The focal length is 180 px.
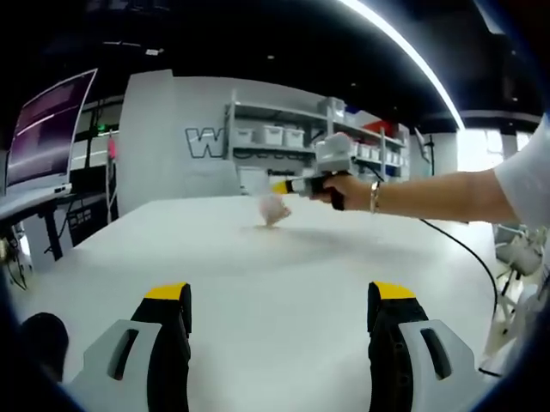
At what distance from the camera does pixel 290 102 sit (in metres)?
3.072

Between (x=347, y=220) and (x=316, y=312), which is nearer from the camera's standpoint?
(x=316, y=312)

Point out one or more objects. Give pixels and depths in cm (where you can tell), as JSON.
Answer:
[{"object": "monitor", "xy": [47, 129]}, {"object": "white sleeve", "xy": [533, 167]}, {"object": "bracelet", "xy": [375, 196]}, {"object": "black cable", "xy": [471, 251]}, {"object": "resealable bag", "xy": [273, 209], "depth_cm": 42.5}]

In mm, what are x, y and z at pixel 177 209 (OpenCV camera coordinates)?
(-428, 15, 699)

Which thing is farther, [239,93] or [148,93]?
[239,93]

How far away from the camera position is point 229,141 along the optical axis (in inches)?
84.07

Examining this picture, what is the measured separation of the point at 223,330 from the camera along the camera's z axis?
0.430 ft

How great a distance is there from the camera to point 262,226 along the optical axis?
47.8cm

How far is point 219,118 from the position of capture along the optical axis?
261.1 centimetres

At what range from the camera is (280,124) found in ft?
9.577

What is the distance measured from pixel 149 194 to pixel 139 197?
0.167 m

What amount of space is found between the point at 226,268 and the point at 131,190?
2.782 metres

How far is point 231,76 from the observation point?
2.509 meters

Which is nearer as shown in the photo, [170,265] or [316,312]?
[316,312]

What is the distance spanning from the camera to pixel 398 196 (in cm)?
26.1

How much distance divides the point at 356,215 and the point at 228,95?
2.944m

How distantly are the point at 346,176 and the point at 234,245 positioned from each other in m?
0.254

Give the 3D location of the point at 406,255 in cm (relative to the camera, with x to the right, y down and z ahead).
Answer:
(23.6, 9.0, 26.6)
